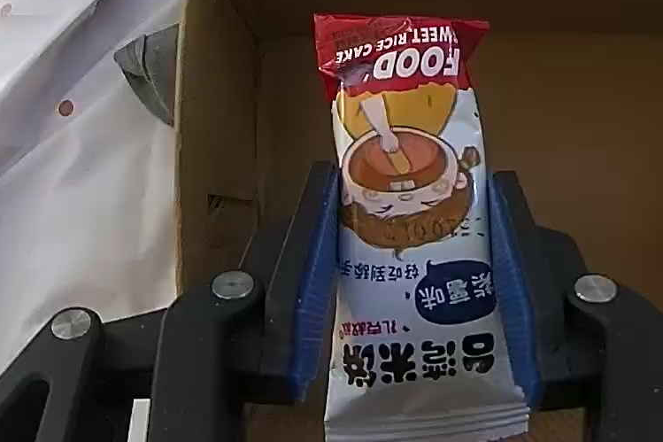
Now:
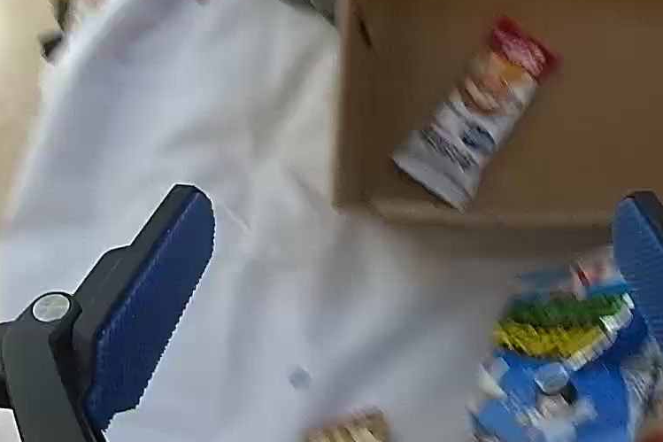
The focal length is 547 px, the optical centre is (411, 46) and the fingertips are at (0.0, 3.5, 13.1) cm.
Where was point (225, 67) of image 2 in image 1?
[95, 207]
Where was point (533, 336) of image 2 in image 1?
out of view
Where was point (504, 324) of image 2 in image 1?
out of view
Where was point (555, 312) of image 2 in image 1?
out of view
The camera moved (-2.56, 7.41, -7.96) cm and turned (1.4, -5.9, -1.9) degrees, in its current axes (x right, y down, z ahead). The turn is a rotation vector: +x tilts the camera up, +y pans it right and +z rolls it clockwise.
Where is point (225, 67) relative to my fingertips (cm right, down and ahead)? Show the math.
In image 1: (95, 207)
Lens distortion: too large to triangulate
Depth by eye ≈ 33.8 cm
Right of the camera ≈ -12.0 cm
Down from the camera ≈ 1.4 cm
From the fingertips = (right, down, depth) − fingertips = (-12.0, 1.4, 33.8) − (0.0, 3.5, 13.1) = (-12.0, -2.1, 20.7) cm
If I closed now, would that point be between the fingertips? no
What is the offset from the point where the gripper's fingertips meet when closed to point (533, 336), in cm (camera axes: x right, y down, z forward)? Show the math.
In image 1: out of view, so can't triangulate
Depth by eye ≈ 19.1 cm
Right of the camera ≈ 4.8 cm
Down from the camera ≈ 11.5 cm
From the fingertips = (right, down, depth) − fingertips = (4.8, 11.5, 19.1) − (0.0, 3.5, 13.1) = (4.8, 8.0, 6.0) cm
If I closed now, would that point be between the fingertips? no
